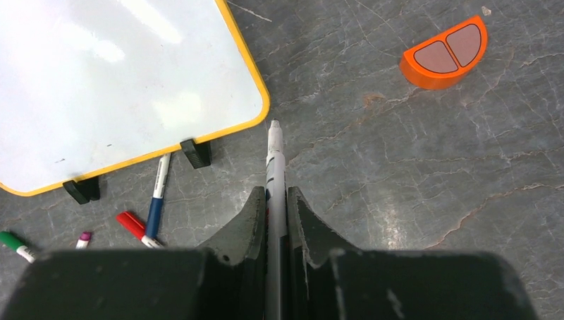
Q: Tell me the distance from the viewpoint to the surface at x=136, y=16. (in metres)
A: 0.23 metres
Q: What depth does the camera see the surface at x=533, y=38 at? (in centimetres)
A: 26 centimetres
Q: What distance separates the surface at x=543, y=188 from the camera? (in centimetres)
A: 24 centimetres
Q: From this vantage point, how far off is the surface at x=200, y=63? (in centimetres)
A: 25 centimetres
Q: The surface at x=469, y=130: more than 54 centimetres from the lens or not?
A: no
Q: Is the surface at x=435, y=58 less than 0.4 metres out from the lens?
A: yes
